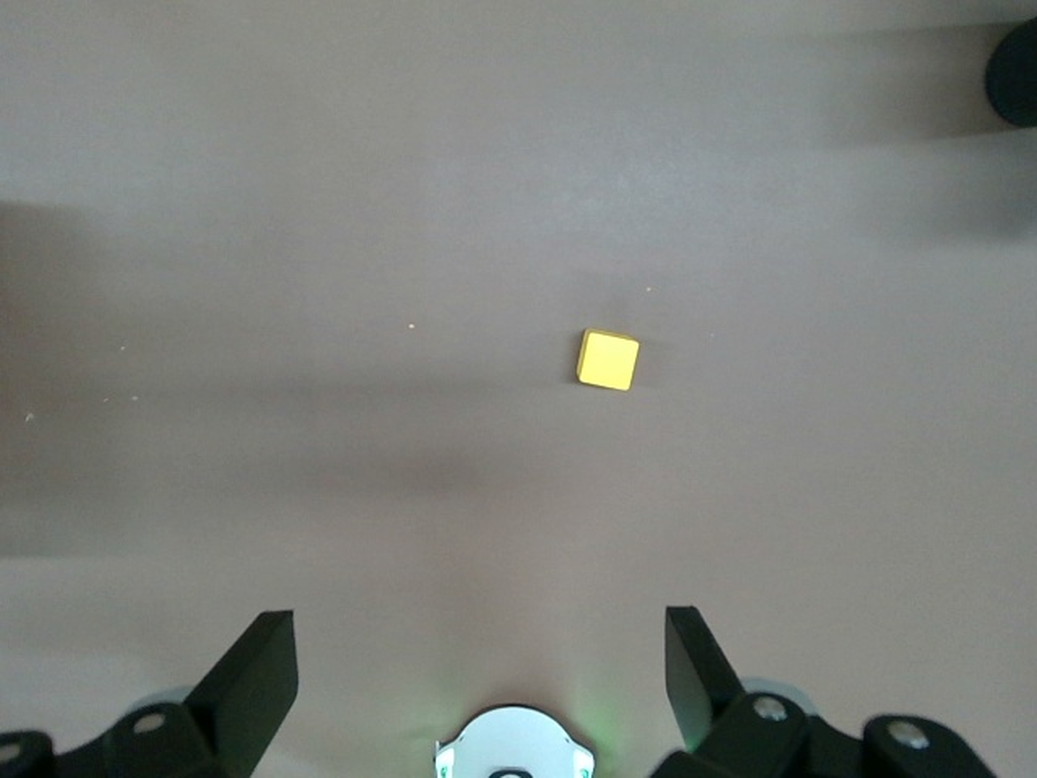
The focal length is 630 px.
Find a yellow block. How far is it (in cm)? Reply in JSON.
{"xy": [606, 352], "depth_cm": 61.1}
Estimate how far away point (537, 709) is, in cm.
74.6
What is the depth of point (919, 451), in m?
0.67
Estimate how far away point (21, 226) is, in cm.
64.2
